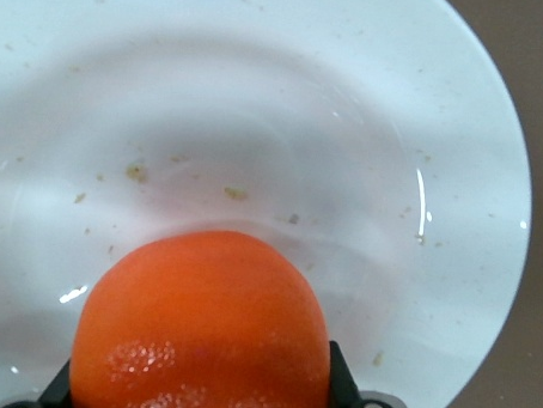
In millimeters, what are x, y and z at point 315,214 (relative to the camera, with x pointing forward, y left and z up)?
(172, -16, -4)

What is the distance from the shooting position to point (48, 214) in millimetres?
152

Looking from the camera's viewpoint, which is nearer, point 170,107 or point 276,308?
point 276,308

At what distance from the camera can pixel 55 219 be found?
153 millimetres

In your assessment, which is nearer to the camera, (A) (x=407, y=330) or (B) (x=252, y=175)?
(B) (x=252, y=175)

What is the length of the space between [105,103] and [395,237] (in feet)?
0.366

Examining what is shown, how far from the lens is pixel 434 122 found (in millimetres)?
149

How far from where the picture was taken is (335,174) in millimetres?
166

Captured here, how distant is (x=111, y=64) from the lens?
0.132 meters

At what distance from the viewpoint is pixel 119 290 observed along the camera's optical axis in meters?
0.121

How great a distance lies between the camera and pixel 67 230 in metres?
0.156

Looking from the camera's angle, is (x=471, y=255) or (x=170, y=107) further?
(x=471, y=255)

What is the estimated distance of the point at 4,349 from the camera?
0.169m

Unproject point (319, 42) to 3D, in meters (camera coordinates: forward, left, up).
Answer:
(0.139, -0.014, 0.049)

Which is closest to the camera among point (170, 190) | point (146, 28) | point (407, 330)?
point (146, 28)

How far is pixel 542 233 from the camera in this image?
8.00 inches

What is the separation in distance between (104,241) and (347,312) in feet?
0.319

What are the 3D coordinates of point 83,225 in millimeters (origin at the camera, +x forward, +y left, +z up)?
(156, 65, -7)

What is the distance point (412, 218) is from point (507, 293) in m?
0.044

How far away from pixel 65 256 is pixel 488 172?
5.73 inches

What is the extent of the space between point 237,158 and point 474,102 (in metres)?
0.076

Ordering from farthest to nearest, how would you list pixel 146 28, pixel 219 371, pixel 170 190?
pixel 170 190
pixel 146 28
pixel 219 371

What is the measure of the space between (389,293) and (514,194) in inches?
2.24
